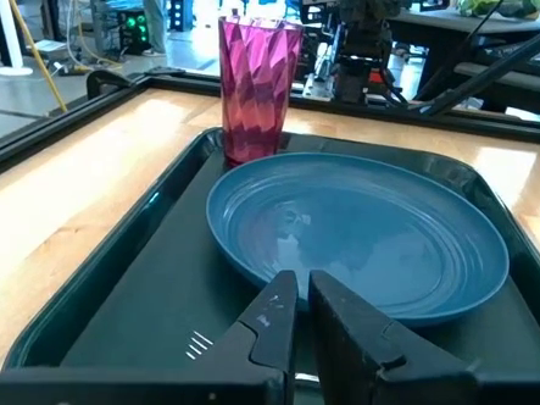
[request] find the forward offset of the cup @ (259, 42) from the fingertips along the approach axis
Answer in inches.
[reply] 13.5 in
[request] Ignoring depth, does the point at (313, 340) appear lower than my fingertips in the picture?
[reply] yes
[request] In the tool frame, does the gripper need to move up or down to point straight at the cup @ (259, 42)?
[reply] up
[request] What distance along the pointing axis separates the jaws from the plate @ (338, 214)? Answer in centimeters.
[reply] 29.4 cm
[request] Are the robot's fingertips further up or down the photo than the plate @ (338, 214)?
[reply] down
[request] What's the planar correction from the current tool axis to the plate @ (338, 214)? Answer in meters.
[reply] right by 0.063 m and down by 0.076 m
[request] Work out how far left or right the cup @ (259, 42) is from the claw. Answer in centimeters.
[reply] left by 1.9 cm
